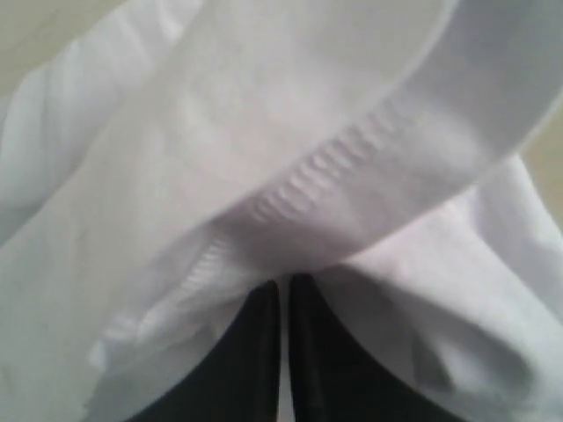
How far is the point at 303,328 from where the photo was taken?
88 millimetres

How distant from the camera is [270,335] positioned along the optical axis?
0.284 feet

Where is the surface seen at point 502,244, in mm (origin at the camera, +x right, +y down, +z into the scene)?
(56, 13, 111)

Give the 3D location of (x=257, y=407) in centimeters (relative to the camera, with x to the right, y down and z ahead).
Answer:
(-0.3, 3.1, 6.3)

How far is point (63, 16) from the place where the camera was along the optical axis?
0.163 m

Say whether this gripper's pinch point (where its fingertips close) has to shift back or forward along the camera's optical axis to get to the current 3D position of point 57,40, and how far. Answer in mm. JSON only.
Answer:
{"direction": "forward", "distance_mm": 45}

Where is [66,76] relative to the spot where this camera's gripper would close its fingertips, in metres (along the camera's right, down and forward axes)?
(-0.067, -0.070, 0.014)

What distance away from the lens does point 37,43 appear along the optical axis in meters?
0.169

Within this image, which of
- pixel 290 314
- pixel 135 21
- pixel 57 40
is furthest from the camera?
pixel 57 40

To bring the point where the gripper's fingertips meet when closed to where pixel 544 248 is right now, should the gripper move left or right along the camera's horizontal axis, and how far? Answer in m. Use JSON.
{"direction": "right", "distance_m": 0.063}

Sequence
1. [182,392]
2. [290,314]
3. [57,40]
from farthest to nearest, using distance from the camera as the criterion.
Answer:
1. [57,40]
2. [290,314]
3. [182,392]

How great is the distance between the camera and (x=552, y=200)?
10.8 centimetres

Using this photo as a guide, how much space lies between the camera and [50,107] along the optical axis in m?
0.136

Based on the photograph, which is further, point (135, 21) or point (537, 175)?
point (135, 21)

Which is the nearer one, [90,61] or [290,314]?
[290,314]

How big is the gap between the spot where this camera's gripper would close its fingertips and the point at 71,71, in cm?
9.8

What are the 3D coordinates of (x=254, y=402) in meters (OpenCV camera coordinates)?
(-0.004, 0.031, 0.064)

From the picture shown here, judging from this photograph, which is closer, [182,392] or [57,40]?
[182,392]

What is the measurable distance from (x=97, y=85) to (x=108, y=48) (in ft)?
0.038

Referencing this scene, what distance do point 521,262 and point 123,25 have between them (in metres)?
0.129

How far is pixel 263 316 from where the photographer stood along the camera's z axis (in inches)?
3.67

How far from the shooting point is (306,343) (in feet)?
0.272

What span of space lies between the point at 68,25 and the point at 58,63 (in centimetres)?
3.6

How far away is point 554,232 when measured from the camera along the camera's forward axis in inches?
4.19

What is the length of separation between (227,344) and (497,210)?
0.075 m

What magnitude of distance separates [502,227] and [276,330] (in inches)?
2.51

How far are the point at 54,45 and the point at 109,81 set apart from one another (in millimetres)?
51
